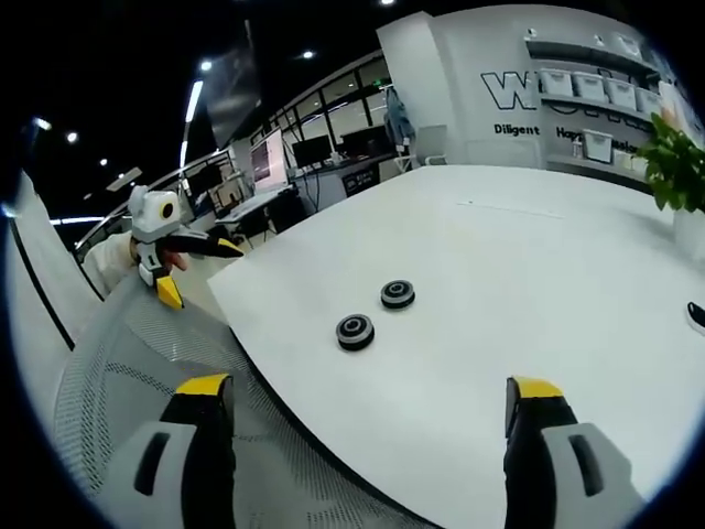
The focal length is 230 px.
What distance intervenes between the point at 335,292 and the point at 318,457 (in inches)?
9.47

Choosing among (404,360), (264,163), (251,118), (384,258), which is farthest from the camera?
(264,163)

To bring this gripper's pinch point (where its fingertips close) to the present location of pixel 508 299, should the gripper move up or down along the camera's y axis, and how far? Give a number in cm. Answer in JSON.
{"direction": "up", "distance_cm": 2.6}

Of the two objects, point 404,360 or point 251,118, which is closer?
point 404,360

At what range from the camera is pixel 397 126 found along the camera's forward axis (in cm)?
221.0

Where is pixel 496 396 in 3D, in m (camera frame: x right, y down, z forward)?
(0.115, 0.110, 0.158)

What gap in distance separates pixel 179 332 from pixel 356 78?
429.1 cm

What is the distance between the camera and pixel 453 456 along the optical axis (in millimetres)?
126

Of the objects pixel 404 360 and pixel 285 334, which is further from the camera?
pixel 285 334

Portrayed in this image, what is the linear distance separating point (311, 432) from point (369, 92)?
420.6 centimetres

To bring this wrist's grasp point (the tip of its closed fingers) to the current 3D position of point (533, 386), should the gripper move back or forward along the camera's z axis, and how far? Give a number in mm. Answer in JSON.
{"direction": "back", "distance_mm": 54}

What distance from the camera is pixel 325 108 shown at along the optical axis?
3677 mm

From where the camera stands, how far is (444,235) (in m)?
0.430

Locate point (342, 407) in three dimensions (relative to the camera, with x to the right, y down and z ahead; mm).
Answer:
(-21, 129, 192)

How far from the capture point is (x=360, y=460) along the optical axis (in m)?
0.143

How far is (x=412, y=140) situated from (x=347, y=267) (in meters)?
2.492

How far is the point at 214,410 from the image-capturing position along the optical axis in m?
0.068

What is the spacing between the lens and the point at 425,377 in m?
0.199

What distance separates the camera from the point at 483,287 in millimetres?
281

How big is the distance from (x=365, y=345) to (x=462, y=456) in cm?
15.7

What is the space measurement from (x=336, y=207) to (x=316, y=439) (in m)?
0.722

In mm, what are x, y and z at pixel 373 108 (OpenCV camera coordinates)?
(164, -2667, 3175)

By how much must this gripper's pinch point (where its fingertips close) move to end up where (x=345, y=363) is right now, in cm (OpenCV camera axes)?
(-2.4, 3.9, 11.2)

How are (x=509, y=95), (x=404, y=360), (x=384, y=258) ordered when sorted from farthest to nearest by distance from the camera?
1. (x=509, y=95)
2. (x=384, y=258)
3. (x=404, y=360)

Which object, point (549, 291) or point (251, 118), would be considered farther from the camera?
point (251, 118)

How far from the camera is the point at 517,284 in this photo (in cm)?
26.3

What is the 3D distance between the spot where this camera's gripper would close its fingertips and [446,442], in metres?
0.097
